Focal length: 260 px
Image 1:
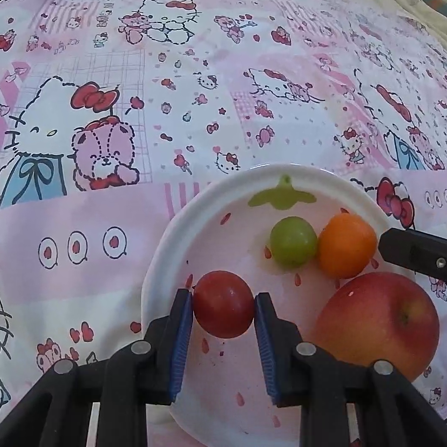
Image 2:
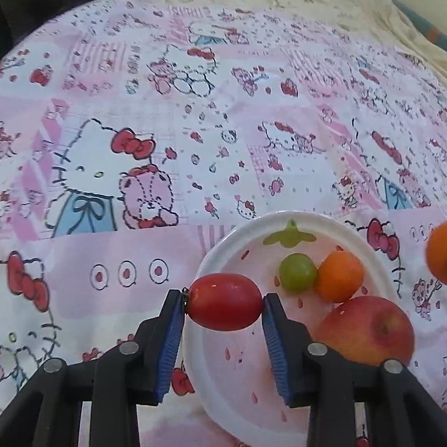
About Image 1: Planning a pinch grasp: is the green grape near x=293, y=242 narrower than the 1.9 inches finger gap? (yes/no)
yes
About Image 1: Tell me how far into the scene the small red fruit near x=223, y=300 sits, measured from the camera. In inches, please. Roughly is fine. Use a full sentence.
The small red fruit near x=223, y=300 sits 4 inches from the camera.
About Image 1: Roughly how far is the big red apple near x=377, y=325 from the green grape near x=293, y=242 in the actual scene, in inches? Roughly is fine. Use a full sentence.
A string stretched from the big red apple near x=377, y=325 to the green grape near x=293, y=242 would measure 3 inches.
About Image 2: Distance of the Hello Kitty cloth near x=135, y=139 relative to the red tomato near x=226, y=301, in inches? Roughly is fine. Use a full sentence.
The distance of the red tomato near x=226, y=301 from the Hello Kitty cloth near x=135, y=139 is about 7 inches.
